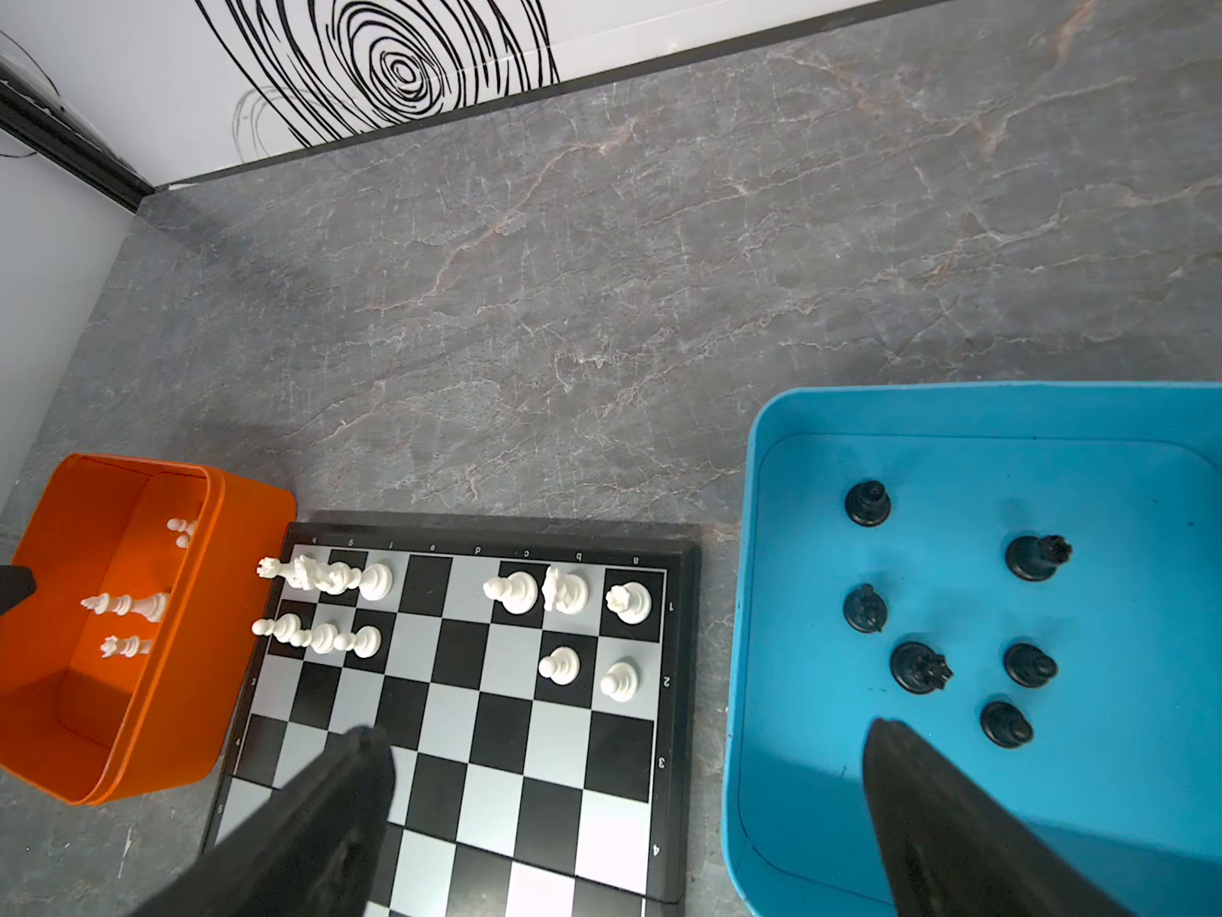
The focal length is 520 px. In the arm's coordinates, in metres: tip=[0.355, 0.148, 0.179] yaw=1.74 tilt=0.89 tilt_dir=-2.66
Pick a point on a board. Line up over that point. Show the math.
Board: at (537, 813)
Where the gripper would land: (723, 705)
Error right in the image ≈ -0.097 m
Error up in the image ≈ -0.047 m
Image right, in the arm's axes = (cos(yaw), sin(yaw)) = (cos(1.74), sin(1.74)) = (-0.168, 0.986)
Image up, in the arm's axes = (-sin(yaw), cos(yaw)) = (-0.986, -0.168)
Move = error right × image right + error up × image up = -0.097 × (-0.168, 0.986) + (-0.047) × (-0.986, -0.168) = (0.063, -0.088) m
New position = tip + move = (0.355, 0.148) + (0.063, -0.088) = (0.418, 0.060) m
Length of the move = √(0.063² + (-0.088)²) = 0.108 m
Lined up before moving (within 0.02 m)? 0.108 ≥ 0.02, so no
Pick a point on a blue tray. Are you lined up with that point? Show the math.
Blue tray: at (1194, 772)
Where the gripper would land: (723, 705)
Error right in the image ≈ 0.157 m
Error up in the image ≈ -0.022 m
Image right, in the arm's axes = (cos(yaw), sin(yaw)) = (cos(1.74), sin(1.74)) = (-0.168, 0.986)
Image up, in the arm's axes = (-sin(yaw), cos(yaw)) = (-0.986, -0.168)
Move = error right × image right + error up × image up = 0.157 × (-0.168, 0.986) + (-0.022) × (-0.986, -0.168) = (-0.005, 0.158) m
New position = tip + move = (0.355, 0.148) + (-0.005, 0.158) = (0.350, 0.306) m
Length of the move = √((-0.005)² + 0.158²) = 0.158 m
Lined up (within 0.02 m)? 0.158 ≥ 0.02, so no
